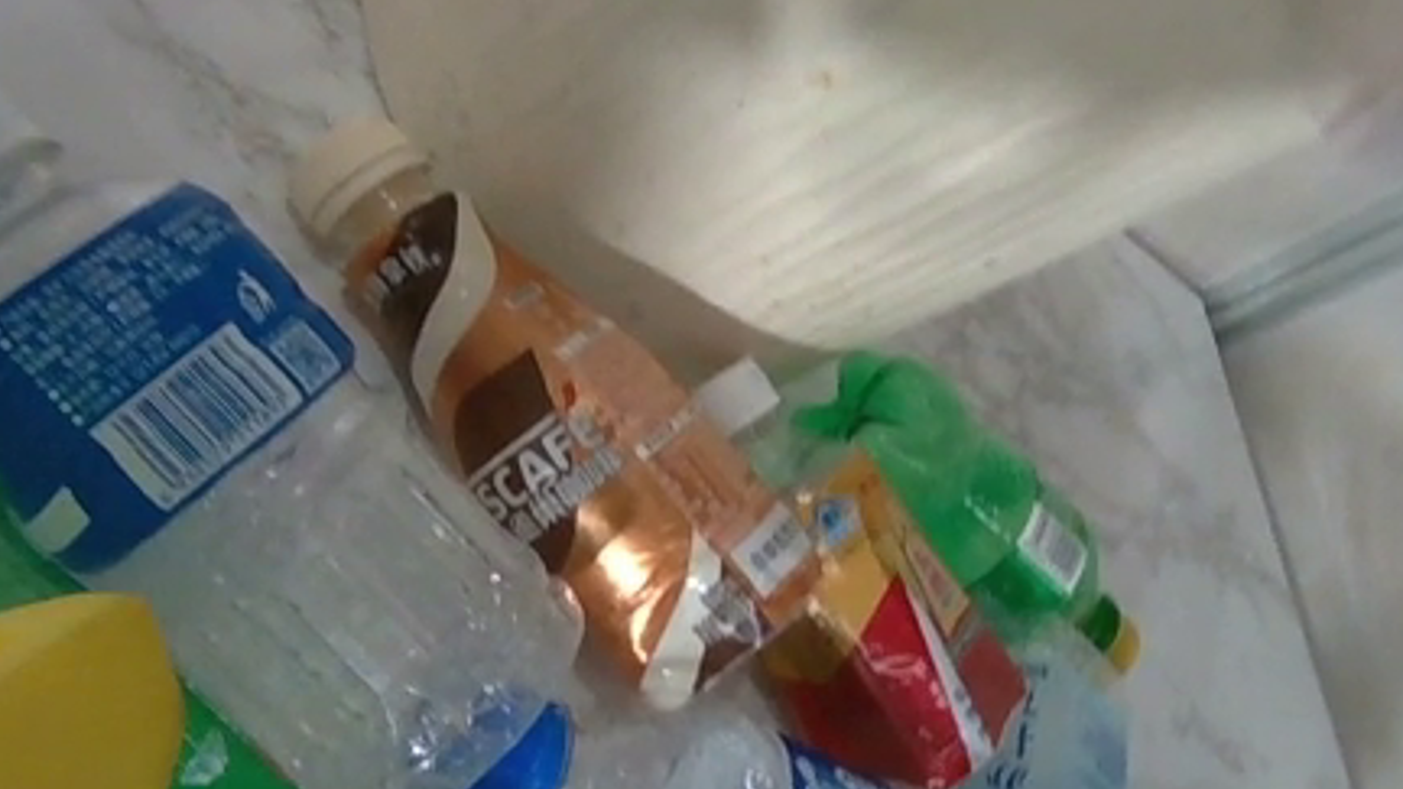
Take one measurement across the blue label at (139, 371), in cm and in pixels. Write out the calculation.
True span ≈ 4.4 cm
Endpoints: (55, 267), (222, 475)
Span in the image = √((222 - 55)² + (475 - 267)²) = 267 px
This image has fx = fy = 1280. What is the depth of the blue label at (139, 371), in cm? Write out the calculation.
Distance from the camera = focal length · true span / span in the image = 1280 · 4.4 / 267 = 21.1 cm
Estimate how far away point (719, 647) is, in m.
0.301
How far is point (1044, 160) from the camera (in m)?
0.310
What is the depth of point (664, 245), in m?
0.347
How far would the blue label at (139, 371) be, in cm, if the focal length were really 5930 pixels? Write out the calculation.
Distance from the camera = focal length · true span / span in the image = 5930 · 4.4 / 267 = 97.7 cm
